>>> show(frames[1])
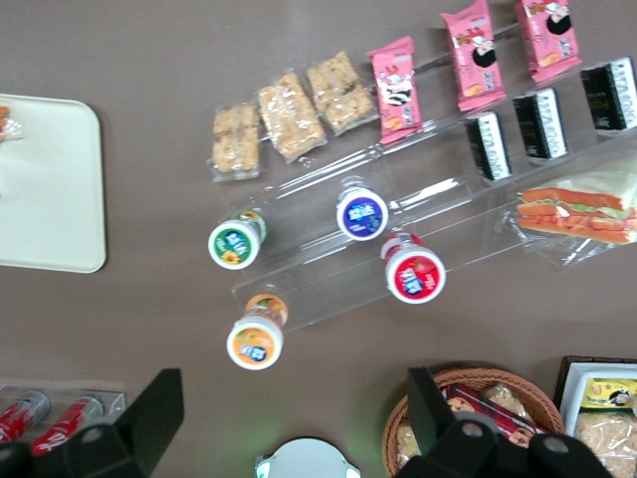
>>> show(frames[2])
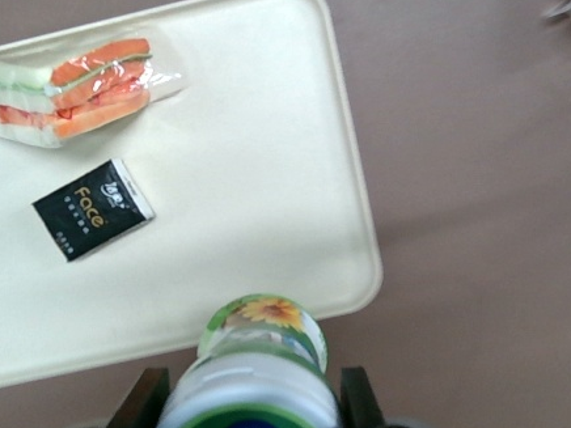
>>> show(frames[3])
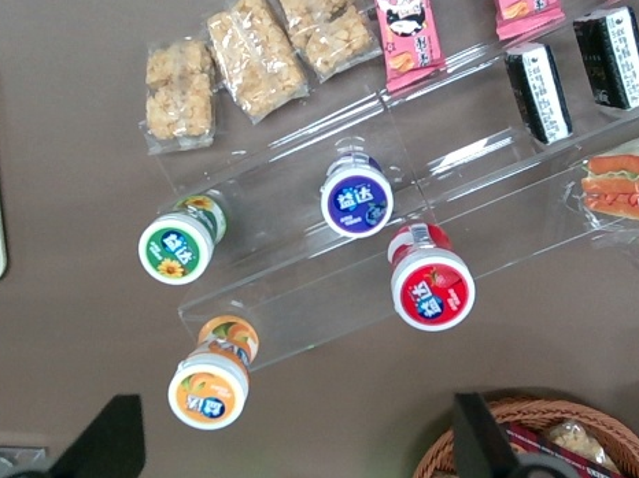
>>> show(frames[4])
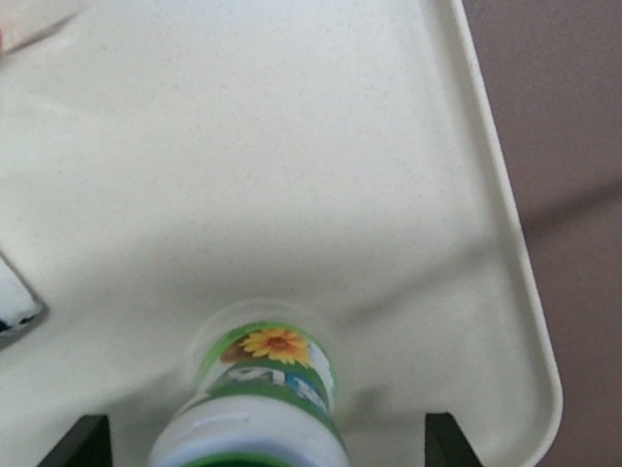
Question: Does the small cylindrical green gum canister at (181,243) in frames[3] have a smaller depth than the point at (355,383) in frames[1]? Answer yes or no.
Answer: yes

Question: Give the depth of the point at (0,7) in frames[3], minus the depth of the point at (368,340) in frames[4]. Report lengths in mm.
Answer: 332 mm

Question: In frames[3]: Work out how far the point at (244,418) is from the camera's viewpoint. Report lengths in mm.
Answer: 663 mm

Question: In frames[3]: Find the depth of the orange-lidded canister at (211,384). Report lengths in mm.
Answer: 379 mm

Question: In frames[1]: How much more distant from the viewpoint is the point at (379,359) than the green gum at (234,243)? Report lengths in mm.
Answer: 218 mm

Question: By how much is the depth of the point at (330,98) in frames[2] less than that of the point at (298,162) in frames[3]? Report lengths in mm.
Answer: 163 mm

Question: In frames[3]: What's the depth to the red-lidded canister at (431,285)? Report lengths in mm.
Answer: 347 mm

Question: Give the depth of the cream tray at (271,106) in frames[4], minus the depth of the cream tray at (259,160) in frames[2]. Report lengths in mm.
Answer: -220 mm

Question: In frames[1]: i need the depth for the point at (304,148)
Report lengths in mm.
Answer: 518 mm

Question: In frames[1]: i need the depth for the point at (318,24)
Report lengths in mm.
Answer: 528 mm

